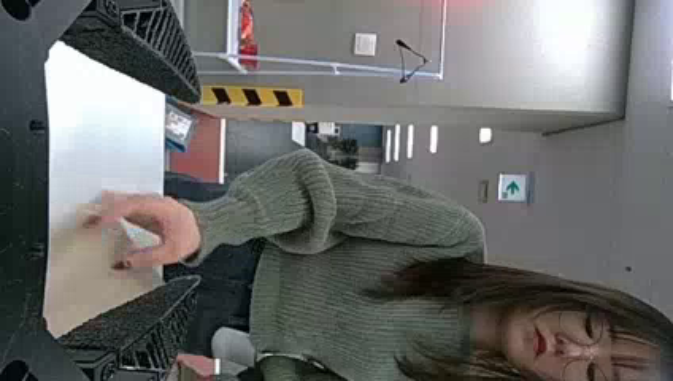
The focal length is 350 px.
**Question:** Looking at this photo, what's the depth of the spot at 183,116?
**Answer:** about 198.6 cm

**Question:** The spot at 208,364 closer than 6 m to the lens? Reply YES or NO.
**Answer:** YES

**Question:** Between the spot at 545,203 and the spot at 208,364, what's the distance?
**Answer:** about 310.7 cm

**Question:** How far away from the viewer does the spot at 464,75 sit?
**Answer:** about 200.1 cm

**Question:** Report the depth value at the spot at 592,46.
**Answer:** about 196.4 cm

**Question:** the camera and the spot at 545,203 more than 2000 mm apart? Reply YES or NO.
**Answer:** YES

